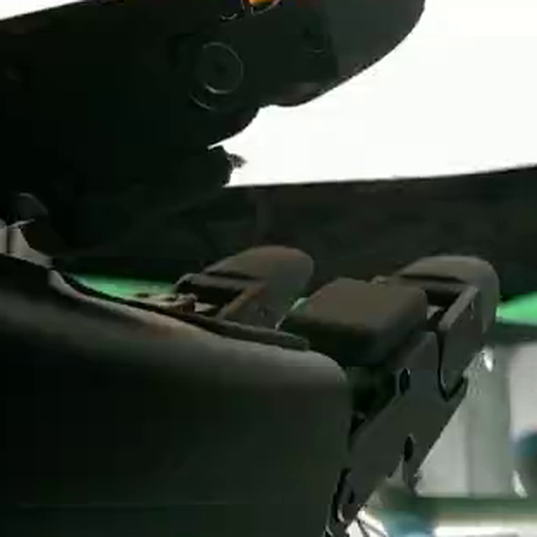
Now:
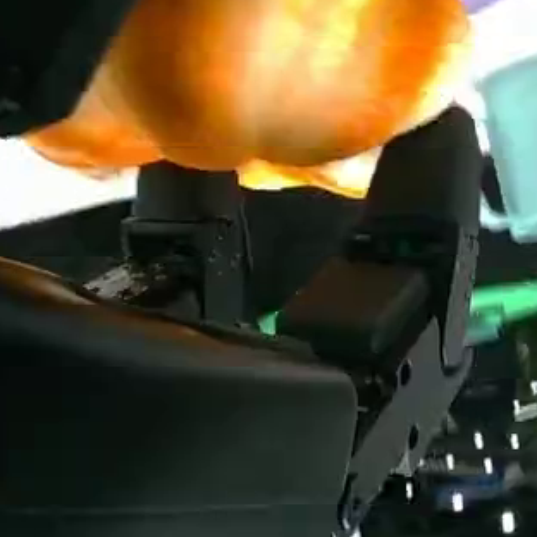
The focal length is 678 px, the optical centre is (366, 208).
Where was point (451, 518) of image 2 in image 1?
out of view
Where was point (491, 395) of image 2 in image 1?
out of view
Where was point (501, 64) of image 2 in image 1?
out of view
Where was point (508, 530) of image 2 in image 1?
out of view
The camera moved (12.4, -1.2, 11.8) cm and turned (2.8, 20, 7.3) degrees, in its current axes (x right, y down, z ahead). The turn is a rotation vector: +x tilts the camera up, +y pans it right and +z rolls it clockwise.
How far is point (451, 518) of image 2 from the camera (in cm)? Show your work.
Same point in image 1: out of view, so can't triangulate
Depth by eye ≈ 447.8 cm
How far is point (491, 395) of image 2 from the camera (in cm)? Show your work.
Same point in image 1: out of view, so can't triangulate
Depth by eye ≈ 436.5 cm
